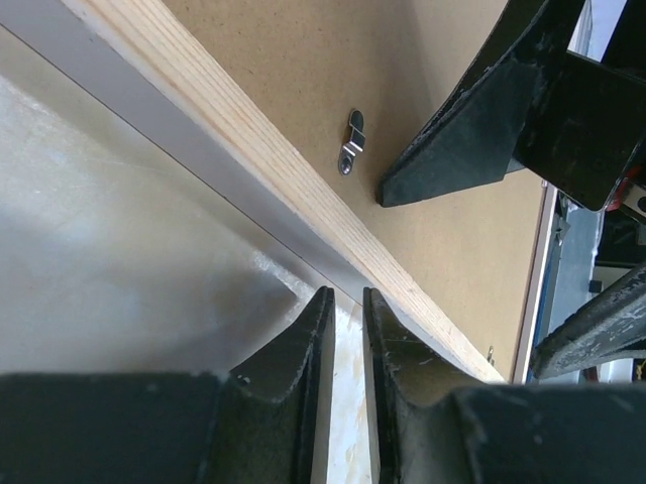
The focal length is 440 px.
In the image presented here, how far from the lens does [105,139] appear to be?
0.319 feet

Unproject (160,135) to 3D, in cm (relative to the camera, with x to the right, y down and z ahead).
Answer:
(-3.7, -2.4, 10.2)

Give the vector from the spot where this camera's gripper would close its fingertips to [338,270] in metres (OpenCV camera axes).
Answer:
(-0.003, -0.009, 0.005)

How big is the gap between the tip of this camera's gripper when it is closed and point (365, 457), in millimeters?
96

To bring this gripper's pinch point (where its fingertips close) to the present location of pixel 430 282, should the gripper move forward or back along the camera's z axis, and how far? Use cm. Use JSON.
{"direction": "forward", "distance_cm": 6.9}

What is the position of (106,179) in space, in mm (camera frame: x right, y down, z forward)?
(-47, -14, 98)

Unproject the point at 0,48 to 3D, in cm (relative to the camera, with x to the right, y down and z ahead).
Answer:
(-5.8, -3.5, 8.2)

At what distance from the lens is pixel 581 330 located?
0.104m

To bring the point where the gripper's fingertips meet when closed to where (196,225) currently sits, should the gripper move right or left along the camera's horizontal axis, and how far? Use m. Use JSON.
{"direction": "left", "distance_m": 0.042}

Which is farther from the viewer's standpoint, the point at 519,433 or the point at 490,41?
the point at 490,41

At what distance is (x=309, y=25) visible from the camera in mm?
129

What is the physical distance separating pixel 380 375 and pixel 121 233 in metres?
0.066

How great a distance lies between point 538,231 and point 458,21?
0.277 m

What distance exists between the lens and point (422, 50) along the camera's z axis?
0.192 m

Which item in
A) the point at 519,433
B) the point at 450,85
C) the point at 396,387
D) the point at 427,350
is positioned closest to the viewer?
the point at 519,433

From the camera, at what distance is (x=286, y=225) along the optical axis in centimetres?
12.8

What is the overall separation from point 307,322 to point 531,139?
0.433ft

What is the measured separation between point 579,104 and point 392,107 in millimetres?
71

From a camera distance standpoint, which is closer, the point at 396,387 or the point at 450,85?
the point at 396,387

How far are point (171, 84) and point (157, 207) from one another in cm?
3.3

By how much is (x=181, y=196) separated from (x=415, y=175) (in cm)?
8.6

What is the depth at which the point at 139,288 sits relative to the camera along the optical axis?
0.106 m

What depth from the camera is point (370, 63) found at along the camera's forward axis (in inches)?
6.20

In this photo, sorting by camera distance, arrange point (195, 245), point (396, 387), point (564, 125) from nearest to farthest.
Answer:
point (396, 387), point (195, 245), point (564, 125)

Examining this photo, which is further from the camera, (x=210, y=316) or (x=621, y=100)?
(x=621, y=100)

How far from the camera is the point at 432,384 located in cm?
7.1

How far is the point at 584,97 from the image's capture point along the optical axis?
156mm
